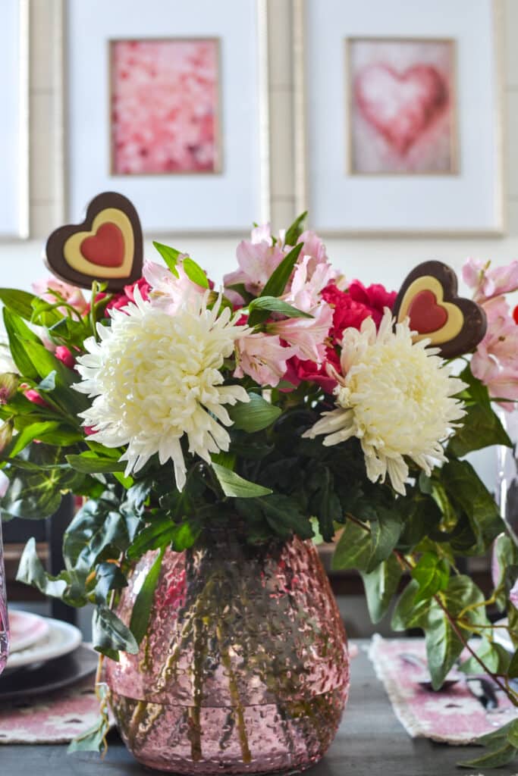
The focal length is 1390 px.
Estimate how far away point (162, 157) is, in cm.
285.3
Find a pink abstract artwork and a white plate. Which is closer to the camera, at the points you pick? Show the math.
Pink abstract artwork: at (164, 105), depth ≈ 285.5 cm
White plate: at (47, 645), depth ≈ 139.4 cm
Depths: 139.4 < 285.5
Closer: white plate
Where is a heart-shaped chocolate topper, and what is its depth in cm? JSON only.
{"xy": [98, 245], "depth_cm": 111.3}
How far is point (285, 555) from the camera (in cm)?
109.3
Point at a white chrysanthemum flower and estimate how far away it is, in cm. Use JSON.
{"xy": [161, 381], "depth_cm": 95.3}
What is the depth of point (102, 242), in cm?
111.4
